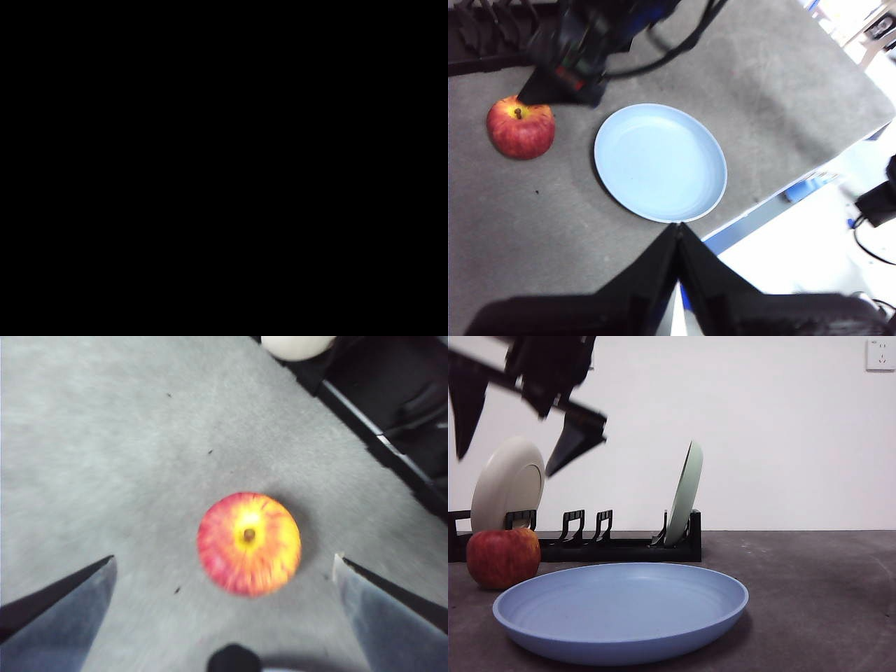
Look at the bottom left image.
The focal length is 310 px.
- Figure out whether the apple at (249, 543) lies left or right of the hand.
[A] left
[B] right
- [B]
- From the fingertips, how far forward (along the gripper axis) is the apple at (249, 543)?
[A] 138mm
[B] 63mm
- [B]
